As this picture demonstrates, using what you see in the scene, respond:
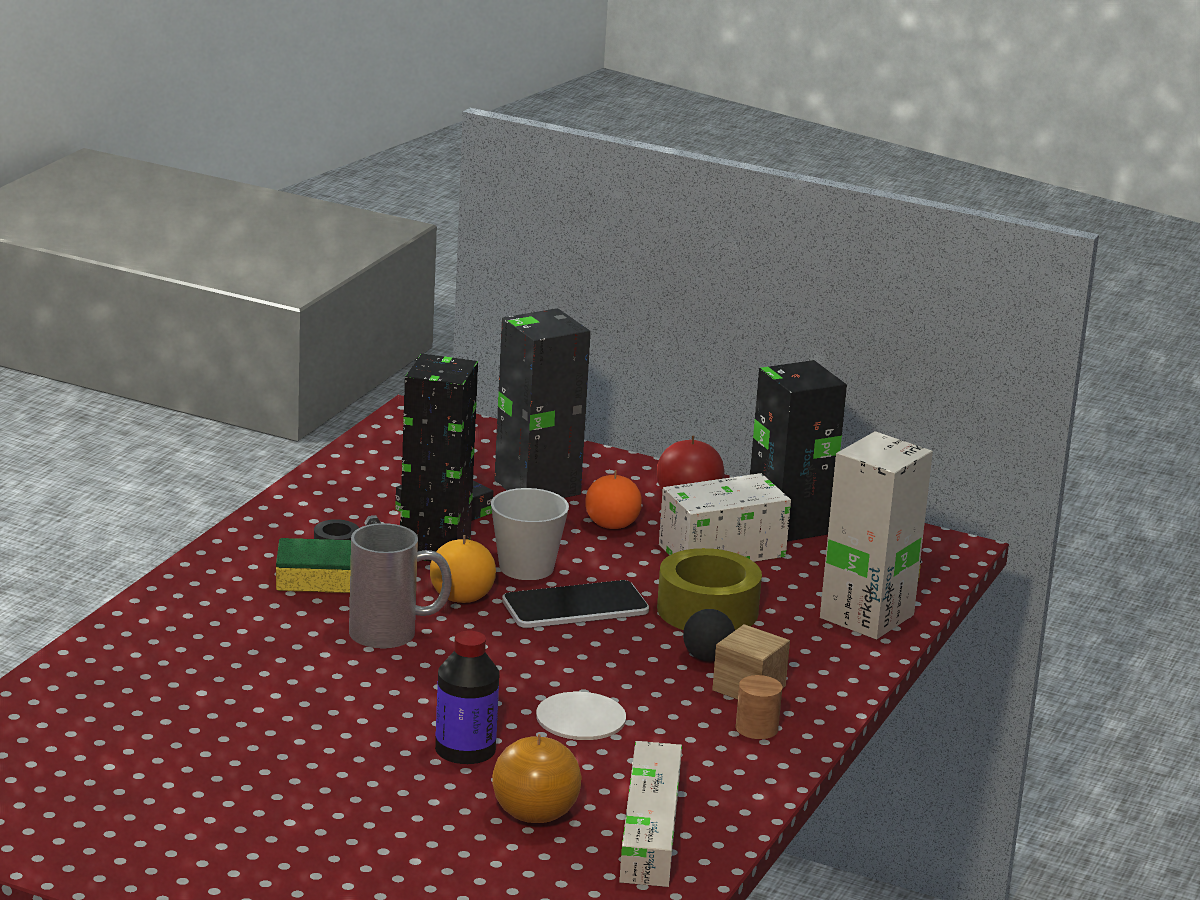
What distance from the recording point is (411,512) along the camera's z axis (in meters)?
3.188

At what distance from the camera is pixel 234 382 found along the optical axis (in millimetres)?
4925

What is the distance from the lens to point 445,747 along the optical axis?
2821mm

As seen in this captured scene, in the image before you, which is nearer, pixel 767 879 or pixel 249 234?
pixel 767 879

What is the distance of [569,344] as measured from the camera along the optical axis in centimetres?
329.2

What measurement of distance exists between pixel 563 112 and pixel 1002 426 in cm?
328.2

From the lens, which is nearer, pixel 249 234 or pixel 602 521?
pixel 602 521

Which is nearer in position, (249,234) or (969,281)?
(969,281)

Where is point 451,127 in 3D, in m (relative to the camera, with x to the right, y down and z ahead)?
(-0.331, -0.718, 6.481)

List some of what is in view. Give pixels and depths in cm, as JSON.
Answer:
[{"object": "box", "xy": [875, 534], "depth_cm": 305.9}]

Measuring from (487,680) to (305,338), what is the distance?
7.005 ft

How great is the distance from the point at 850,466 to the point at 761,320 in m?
0.544

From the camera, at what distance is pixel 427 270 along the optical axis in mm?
5226

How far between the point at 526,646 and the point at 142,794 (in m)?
0.483

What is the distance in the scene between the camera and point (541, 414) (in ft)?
10.860

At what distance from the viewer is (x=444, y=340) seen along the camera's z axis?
5360mm

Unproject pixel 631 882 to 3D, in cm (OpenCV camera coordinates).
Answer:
(2.9, 39.3, 264.5)

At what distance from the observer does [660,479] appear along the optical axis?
11.017ft
